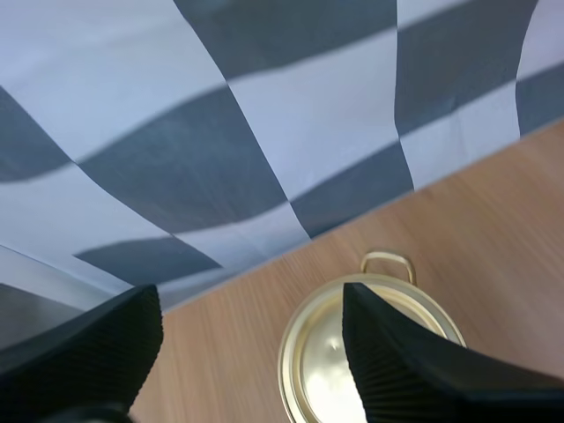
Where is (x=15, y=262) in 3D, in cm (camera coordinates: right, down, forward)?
(-34.2, 6.5, 42.6)

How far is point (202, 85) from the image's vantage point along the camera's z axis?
0.308 metres

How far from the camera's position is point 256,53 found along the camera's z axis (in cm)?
29.1

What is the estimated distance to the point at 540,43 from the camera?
37.6 cm

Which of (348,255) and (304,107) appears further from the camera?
(348,255)

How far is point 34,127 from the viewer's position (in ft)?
0.930

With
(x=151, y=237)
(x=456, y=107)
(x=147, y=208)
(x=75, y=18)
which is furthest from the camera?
(x=151, y=237)

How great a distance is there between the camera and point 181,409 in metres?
0.406

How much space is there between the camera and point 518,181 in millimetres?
425

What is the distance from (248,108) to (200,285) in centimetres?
37.4

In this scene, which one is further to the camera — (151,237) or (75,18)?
(151,237)

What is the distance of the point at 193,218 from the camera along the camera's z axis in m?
0.408

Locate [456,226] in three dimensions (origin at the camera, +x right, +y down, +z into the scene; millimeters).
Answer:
(207, 19, 420)

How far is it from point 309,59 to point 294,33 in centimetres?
2.9

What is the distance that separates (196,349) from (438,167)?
395 mm

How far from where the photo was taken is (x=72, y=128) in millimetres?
293

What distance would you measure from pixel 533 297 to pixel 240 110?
1.183 feet
